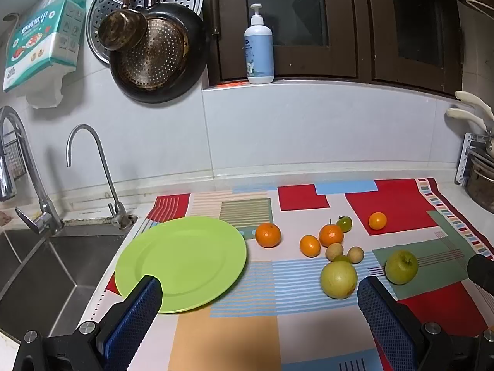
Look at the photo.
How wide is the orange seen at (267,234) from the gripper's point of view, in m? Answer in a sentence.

The physical width of the orange seen at (267,234) comes out to 0.041 m.

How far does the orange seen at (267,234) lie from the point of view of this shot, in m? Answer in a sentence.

The orange seen at (267,234) has a depth from the camera of 0.375 m.

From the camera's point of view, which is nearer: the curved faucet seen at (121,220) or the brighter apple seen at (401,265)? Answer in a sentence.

In the depth comparison of the curved faucet seen at (121,220) and the brighter apple seen at (401,265), the closer one is the brighter apple.

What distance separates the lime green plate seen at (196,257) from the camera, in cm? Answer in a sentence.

The camera sees the lime green plate seen at (196,257) at a depth of 37.1 cm.

